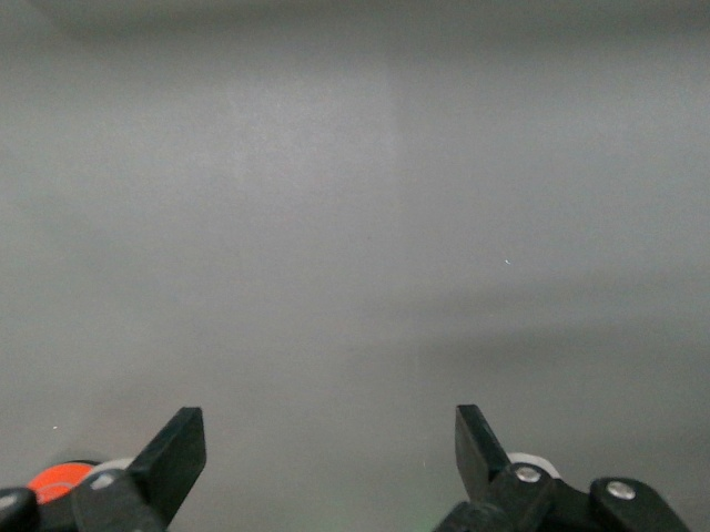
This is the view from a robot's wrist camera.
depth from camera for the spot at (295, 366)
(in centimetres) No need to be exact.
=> 62 cm
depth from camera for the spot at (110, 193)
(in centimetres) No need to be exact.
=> 59 cm
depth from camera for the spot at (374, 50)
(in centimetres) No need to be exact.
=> 55 cm
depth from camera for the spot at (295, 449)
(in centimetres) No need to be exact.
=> 65 cm
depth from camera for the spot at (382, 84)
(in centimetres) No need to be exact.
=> 55 cm
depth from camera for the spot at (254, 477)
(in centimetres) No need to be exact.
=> 66 cm
